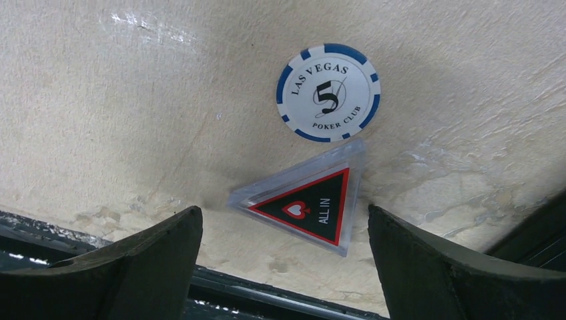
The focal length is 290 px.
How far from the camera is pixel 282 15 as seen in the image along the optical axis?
9.8 centimetres

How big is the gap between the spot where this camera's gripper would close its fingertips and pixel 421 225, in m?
0.074

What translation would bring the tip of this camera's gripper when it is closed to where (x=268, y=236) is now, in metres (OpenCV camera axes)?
(-0.010, 0.016, 0.020)

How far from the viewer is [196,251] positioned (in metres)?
0.137

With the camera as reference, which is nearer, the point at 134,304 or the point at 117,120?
the point at 134,304

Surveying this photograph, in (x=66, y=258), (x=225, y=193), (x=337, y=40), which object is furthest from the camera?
(x=66, y=258)

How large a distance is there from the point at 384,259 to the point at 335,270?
0.222 feet

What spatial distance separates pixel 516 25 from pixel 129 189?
18.0cm

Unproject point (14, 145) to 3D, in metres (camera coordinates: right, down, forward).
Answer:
(-0.133, -0.009, 0.139)

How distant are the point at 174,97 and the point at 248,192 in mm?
57

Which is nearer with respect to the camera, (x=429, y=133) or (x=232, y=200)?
(x=429, y=133)

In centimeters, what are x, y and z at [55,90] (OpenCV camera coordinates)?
(-9.8, -3.1, 12.0)

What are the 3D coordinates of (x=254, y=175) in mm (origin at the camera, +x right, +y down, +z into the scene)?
(-16, 5, 141)

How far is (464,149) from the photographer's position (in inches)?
4.92

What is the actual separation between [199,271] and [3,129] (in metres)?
0.131

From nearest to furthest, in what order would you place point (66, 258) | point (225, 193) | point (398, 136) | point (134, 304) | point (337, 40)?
point (134, 304) → point (337, 40) → point (398, 136) → point (225, 193) → point (66, 258)

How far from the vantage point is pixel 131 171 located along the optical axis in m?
0.144

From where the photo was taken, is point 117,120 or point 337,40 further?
point 117,120

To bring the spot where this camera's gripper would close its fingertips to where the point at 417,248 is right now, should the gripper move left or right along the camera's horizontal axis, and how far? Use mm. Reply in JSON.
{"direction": "right", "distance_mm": 43}

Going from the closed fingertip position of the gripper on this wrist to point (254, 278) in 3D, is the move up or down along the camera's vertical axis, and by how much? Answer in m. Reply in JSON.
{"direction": "down", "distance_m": 0.051}

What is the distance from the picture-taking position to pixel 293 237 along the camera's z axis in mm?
167

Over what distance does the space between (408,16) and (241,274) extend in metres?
0.173

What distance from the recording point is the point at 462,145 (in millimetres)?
124

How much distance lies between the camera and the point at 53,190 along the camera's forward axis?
6.17 inches

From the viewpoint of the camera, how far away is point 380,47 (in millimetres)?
102

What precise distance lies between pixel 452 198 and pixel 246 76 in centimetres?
11.4

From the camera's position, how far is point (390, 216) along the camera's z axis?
125 millimetres
